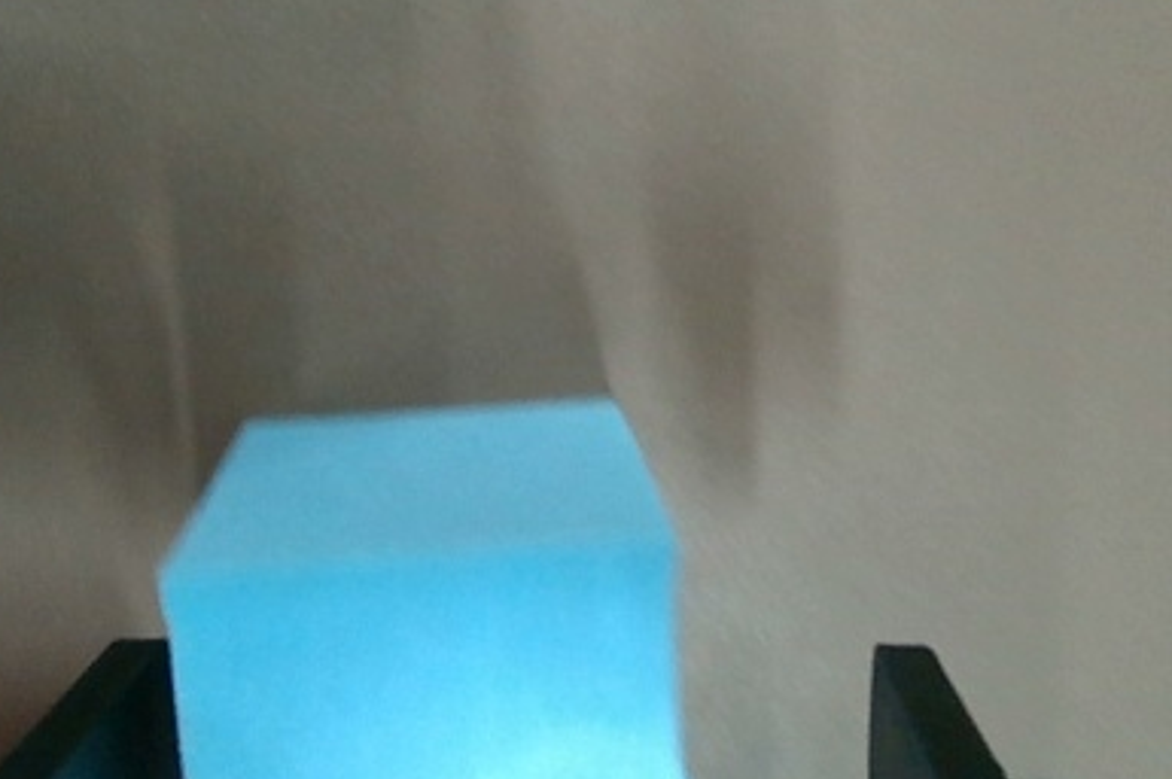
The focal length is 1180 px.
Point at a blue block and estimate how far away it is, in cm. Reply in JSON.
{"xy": [421, 604], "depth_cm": 12.3}
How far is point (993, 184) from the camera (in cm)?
19.2
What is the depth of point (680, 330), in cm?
18.9
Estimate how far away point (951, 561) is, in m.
0.201
